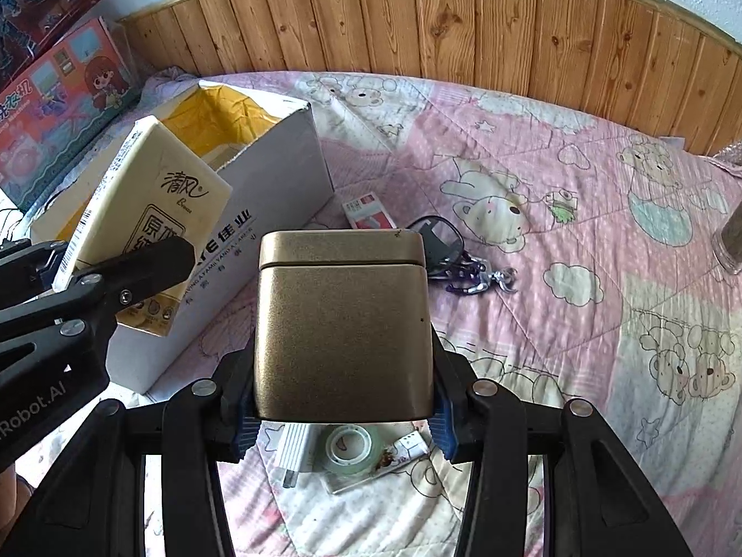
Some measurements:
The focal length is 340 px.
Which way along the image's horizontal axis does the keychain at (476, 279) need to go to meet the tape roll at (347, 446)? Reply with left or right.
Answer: left
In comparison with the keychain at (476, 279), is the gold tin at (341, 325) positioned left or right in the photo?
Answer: left
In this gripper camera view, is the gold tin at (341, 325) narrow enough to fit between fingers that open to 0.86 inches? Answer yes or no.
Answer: No.
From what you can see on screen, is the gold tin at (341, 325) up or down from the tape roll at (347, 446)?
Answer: up
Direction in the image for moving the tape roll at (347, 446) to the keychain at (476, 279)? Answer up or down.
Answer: up
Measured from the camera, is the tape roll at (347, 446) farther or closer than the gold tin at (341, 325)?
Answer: farther
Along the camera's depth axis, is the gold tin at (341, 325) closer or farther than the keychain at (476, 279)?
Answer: closer
